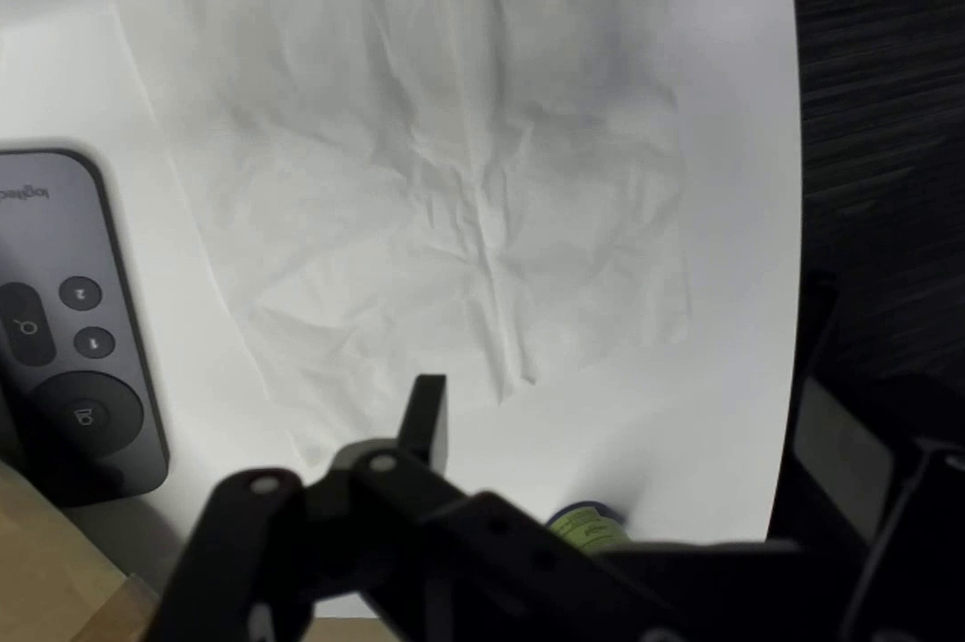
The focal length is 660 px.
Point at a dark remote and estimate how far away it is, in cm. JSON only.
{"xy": [26, 241], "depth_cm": 22.1}
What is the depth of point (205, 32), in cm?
22.1
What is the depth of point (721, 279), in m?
0.340
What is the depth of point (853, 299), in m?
1.386
